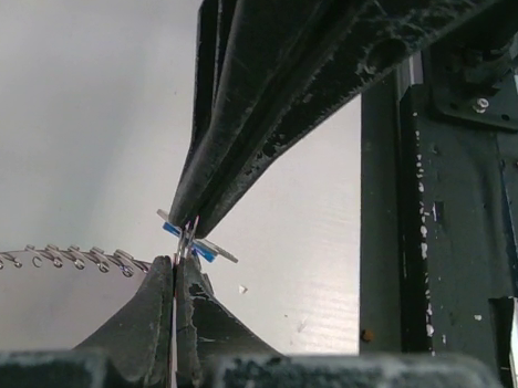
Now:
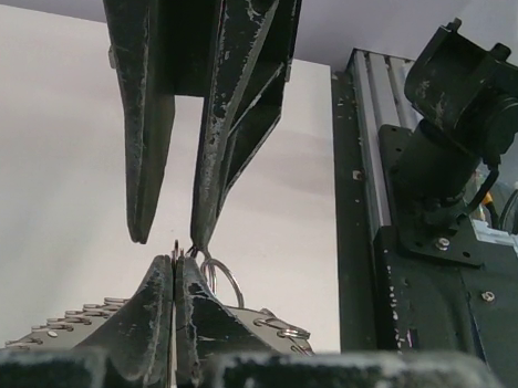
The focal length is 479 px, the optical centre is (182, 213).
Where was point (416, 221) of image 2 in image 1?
[453, 79]
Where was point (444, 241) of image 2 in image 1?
[483, 102]
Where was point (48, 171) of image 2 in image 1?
[26, 22]
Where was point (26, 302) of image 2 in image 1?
[15, 179]
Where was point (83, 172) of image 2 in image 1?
[68, 22]
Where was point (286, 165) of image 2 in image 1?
hidden
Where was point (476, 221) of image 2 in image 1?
out of view
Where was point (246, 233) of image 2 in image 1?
hidden
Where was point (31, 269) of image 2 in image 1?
[17, 141]
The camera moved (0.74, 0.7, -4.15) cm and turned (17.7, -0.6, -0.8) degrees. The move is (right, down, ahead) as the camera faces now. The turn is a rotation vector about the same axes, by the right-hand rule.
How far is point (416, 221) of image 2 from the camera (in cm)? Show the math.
Same point in image 1: (453, 79)
Lens distortion: small
Without the rotation = (453, 79) rotated by (-17.7, 0.6, 0.8) degrees = (451, 234)
Disparity in x = 451 - 416 = 35 px
Pixels from centre = 451 - 182 = 269 px
Depth = (focal length * move right - pixels from centre * move ahead) / disparity = (479 * 0.74 - 269 * (-4.15)) / 35 = (354.46 - (-1116.35)) / 35 = 1470.81 / 35 = 42.0 cm
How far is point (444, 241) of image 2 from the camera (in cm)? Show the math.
Same point in image 1: (483, 102)
Lens distortion: small
Without the rotation = (483, 102) rotated by (-17.7, 0.6, 0.8) degrees = (484, 256)
Disparity in x = 484 - 444 = 40 px
Pixels from centre = 484 - 182 = 302 px
Depth = (focal length * move right - pixels from centre * move ahead) / disparity = (479 * 0.74 - 302 * (-4.15)) / 40 = (354.46 - (-1253.3)) / 40 = 1607.76 / 40 = 40.2 cm
